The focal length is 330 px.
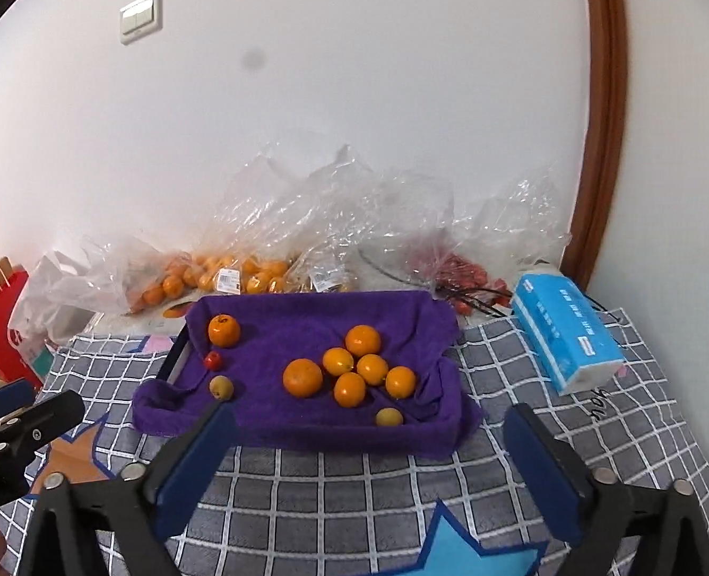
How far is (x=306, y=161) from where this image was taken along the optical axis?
0.500 m

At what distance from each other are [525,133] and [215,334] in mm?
574

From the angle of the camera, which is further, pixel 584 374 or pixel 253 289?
pixel 253 289

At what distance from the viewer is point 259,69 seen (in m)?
0.412

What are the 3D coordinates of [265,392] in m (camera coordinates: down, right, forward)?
(0.114, -0.100, 0.342)

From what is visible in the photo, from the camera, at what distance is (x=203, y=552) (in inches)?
7.38

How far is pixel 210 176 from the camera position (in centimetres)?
50.6

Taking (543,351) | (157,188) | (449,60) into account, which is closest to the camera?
(543,351)

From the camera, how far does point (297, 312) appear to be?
43.8cm

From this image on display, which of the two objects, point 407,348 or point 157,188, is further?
point 157,188

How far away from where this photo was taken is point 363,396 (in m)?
0.316

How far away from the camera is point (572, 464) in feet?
0.208

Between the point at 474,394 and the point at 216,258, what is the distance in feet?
1.421

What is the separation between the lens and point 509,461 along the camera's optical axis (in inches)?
9.56

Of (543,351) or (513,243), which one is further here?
(513,243)

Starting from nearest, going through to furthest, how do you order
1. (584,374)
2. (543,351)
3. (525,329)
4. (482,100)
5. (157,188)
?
(584,374)
(543,351)
(525,329)
(482,100)
(157,188)

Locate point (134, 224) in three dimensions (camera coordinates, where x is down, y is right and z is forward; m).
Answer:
(-0.135, -0.443, 0.544)

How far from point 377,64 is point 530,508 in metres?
0.583

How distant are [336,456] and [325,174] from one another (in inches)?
15.53

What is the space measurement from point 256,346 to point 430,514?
287 millimetres

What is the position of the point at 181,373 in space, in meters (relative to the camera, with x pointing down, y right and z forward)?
(0.103, -0.218, 0.360)

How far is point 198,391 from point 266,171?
297mm

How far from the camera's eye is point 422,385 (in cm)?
32.2
